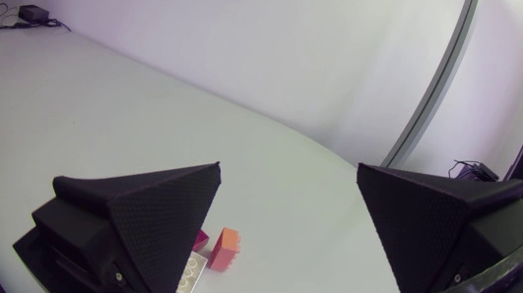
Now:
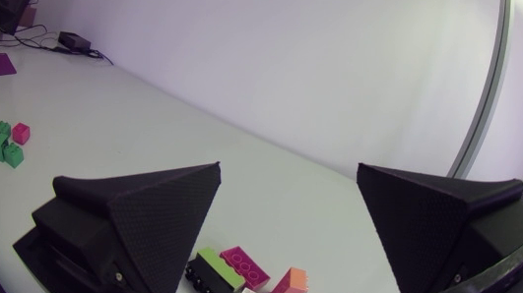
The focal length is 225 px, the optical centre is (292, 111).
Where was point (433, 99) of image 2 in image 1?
[389, 61]
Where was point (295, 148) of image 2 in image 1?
[246, 104]
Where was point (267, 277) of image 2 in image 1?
[206, 237]
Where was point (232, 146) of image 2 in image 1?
[182, 104]
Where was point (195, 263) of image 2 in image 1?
hidden
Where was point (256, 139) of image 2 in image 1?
[207, 95]
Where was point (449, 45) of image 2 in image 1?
[411, 10]
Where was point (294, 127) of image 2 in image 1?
[245, 83]
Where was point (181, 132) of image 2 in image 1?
[133, 94]
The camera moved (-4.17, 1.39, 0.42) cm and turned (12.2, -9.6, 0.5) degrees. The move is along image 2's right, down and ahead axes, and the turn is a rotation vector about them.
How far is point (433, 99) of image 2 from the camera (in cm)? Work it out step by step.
Same point in image 1: (389, 61)
Lens distortion: too large to triangulate
Estimated depth ≈ 76.0 cm
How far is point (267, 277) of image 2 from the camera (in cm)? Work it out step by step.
Same point in image 1: (206, 237)
Lens distortion: too large to triangulate
Estimated depth ≈ 21.8 cm
